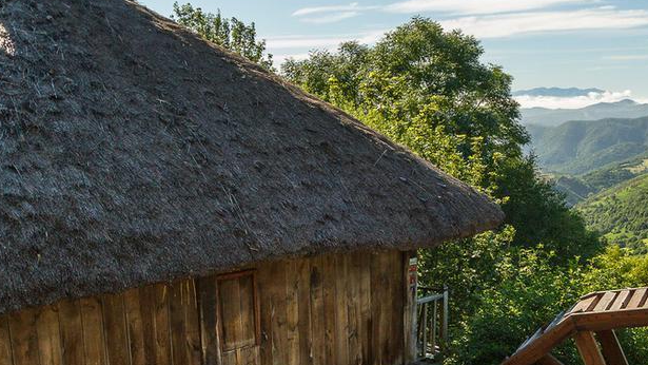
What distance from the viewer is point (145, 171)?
209 inches

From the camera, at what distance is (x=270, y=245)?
534cm

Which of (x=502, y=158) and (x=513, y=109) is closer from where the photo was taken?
(x=502, y=158)

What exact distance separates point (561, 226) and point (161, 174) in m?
21.9

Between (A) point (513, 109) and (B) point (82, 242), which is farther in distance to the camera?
(A) point (513, 109)

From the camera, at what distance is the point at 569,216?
25.4 m

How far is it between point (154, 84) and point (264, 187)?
1593 millimetres

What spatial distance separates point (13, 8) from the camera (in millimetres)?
6261

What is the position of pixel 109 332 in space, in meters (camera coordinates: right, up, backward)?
(-1.77, -1.26, -5.24)

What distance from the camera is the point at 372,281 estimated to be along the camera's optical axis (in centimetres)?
691

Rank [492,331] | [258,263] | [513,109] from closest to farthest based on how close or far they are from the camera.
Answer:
1. [258,263]
2. [492,331]
3. [513,109]

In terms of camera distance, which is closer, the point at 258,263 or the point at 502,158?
the point at 258,263

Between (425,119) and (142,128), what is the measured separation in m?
10.8

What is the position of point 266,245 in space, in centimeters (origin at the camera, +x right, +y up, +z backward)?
(-49, -55, -533)

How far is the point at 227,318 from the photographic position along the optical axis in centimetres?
587

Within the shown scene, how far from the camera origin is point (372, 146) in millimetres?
6970

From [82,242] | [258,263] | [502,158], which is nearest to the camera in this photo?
[82,242]

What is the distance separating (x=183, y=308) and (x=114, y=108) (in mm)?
1928

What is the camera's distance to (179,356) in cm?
561

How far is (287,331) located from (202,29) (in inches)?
883

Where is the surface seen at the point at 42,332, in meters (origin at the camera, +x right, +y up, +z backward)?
(-2.17, -1.18, -4.95)

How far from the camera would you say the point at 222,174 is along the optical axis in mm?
5641

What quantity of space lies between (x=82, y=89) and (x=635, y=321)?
5528 mm
